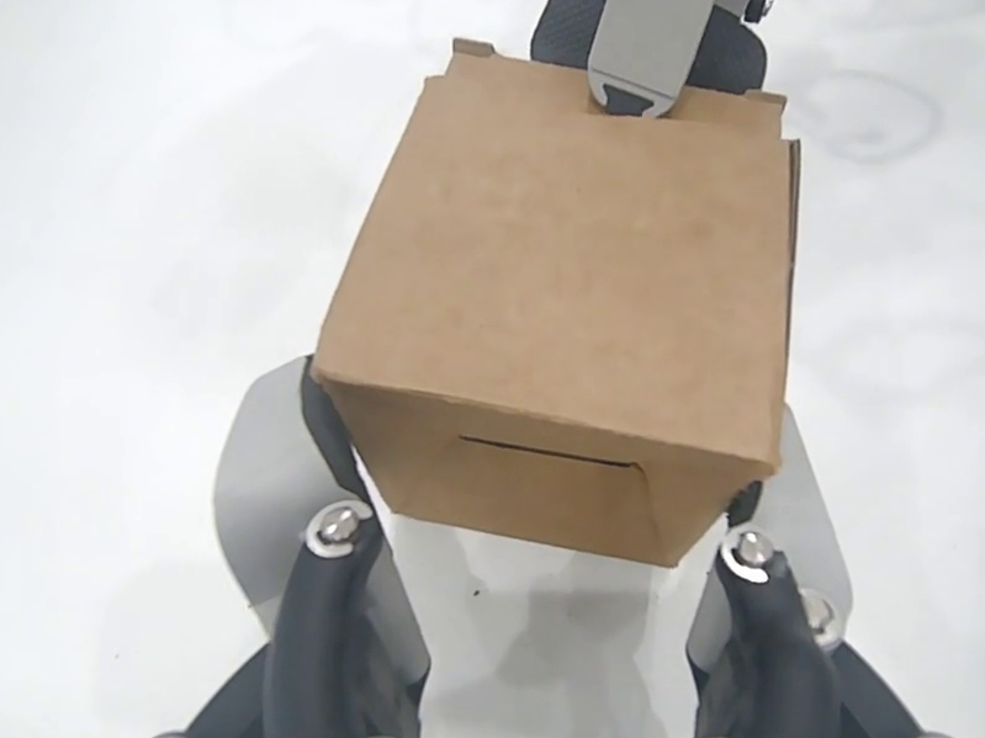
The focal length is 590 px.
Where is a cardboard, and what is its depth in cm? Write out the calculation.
Pixel: (557, 330)
Edges: (348, 264), (786, 342)
Span in pixels = √((786 - 348)² + (342 - 264)²) = 445 px
Physical span ≈ 7.6 cm
Depth = focal length × physical span / span in pixels = 590 × 7.6 / 445 = 10.1 cm
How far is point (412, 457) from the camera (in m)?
0.12
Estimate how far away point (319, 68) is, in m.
0.26
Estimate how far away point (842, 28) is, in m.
0.29
